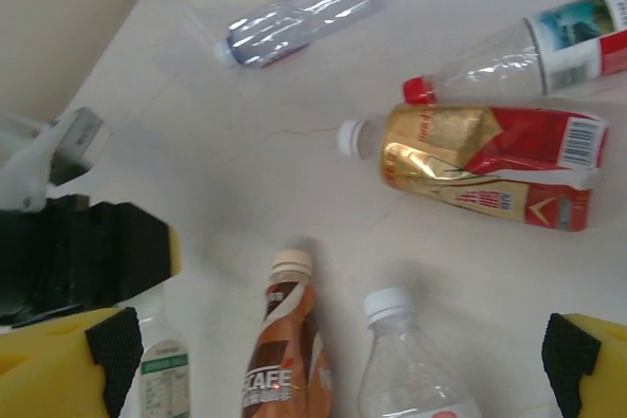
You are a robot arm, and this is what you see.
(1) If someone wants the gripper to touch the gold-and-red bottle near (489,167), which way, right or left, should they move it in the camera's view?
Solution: Right.
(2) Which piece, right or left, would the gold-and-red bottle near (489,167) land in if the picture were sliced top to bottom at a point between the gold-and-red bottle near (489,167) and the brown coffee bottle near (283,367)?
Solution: Right.
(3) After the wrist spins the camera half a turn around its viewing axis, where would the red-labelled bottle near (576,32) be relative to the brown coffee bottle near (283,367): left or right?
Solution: Left.
